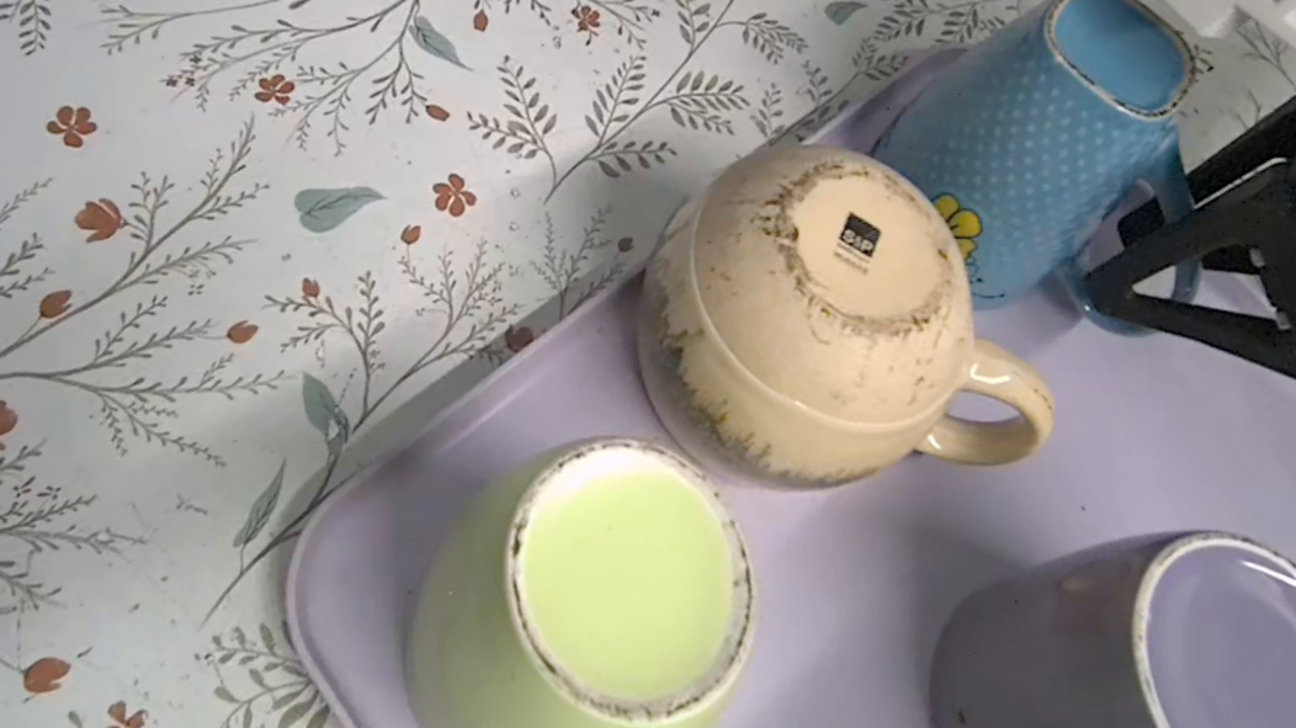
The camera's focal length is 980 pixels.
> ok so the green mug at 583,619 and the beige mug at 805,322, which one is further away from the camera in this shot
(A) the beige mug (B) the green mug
A
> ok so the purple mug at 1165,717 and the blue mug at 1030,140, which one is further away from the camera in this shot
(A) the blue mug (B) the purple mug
A
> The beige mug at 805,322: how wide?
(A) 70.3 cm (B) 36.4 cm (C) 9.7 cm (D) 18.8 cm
C
